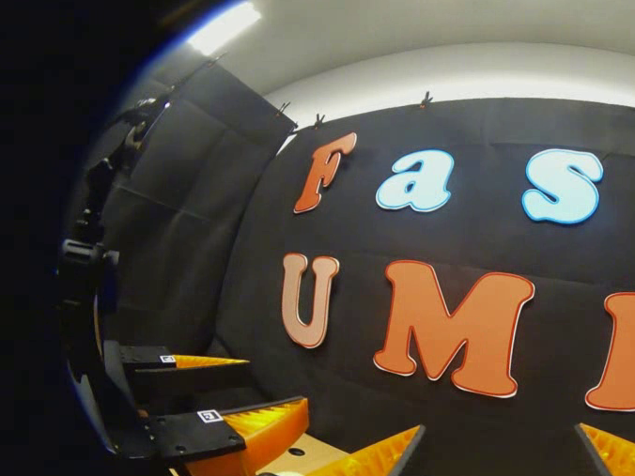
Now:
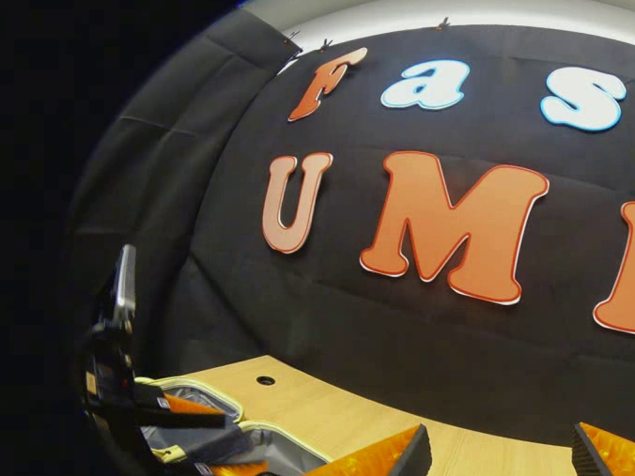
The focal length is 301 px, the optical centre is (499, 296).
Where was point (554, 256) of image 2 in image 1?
[545, 352]
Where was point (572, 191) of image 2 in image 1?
[557, 290]
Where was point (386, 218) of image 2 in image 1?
[393, 325]
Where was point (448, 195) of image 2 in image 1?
[445, 304]
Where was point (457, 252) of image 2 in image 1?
[458, 355]
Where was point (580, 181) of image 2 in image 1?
[563, 280]
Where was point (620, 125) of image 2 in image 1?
[599, 211]
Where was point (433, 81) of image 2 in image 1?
[421, 177]
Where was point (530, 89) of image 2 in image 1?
[511, 182]
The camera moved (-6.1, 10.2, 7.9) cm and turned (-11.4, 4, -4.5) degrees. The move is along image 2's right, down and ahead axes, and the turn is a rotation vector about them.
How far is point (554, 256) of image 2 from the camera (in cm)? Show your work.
Same point in image 1: (545, 352)
Lens distortion: too large to triangulate
Depth by eye ≈ 58.4 cm
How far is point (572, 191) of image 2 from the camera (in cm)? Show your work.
Same point in image 1: (557, 290)
Lens distortion: too large to triangulate
Depth by eye ≈ 56.3 cm
